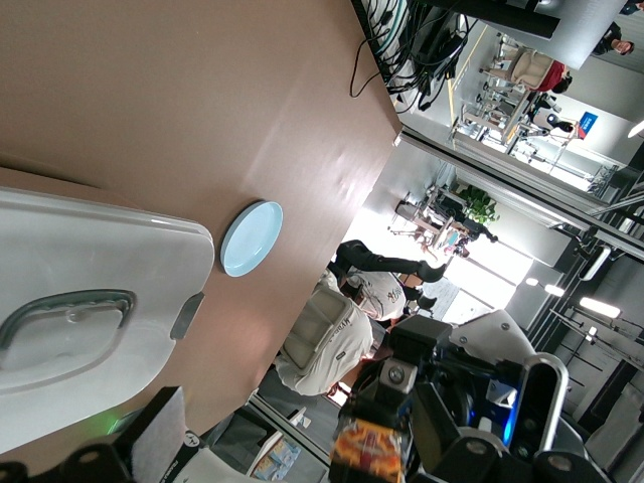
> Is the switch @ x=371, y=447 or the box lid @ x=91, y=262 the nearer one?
switch
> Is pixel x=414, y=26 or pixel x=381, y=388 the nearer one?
pixel x=381, y=388
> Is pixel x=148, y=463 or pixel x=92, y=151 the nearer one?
pixel x=148, y=463
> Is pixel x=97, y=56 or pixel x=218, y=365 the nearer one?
pixel x=97, y=56
